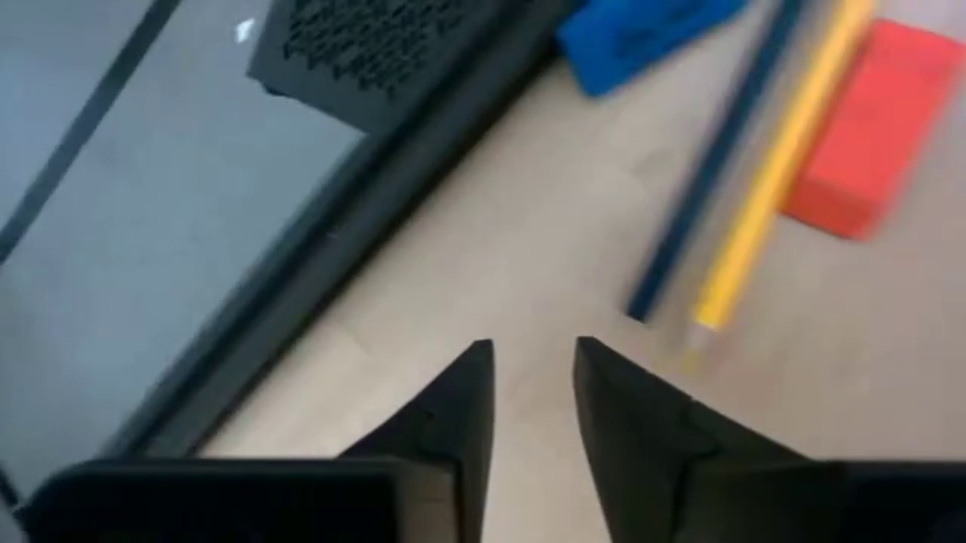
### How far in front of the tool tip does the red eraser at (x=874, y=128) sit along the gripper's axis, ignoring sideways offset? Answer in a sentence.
In the pointing direction, the distance still to close between the jaws and the red eraser at (x=874, y=128) is 24 mm.

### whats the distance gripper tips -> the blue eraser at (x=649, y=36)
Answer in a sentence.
The gap from the gripper tips to the blue eraser at (x=649, y=36) is around 86 mm.

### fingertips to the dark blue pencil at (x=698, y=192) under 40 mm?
nope

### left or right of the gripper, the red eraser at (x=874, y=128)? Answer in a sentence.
Relative to the gripper, the red eraser at (x=874, y=128) is on the right.

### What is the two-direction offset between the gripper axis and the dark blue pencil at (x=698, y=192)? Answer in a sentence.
Aligning the claw with the dark blue pencil at (x=698, y=192) in the tool frame takes 47 mm to the right and 30 mm up.

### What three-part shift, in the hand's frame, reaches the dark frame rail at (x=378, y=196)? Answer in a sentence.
For the jaws to reach the dark frame rail at (x=378, y=196), they need to travel 41 mm to the left, 27 mm up and 41 mm forward.

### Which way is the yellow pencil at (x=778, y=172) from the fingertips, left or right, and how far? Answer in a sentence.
The lateral move that lines the hand up with the yellow pencil at (x=778, y=172) is 62 mm to the right.

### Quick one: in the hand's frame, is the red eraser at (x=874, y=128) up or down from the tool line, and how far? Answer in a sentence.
The up/down move of the end effector in its own frame that lines it up with the red eraser at (x=874, y=128) is 47 mm up.

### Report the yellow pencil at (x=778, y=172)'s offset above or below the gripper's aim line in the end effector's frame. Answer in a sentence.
Looking through the wrist camera, the vertical separation between the gripper's forward line and the yellow pencil at (x=778, y=172) is 37 mm up.

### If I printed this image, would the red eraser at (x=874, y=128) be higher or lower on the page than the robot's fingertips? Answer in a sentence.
In the image, the red eraser at (x=874, y=128) appears higher than the robot's fingertips.

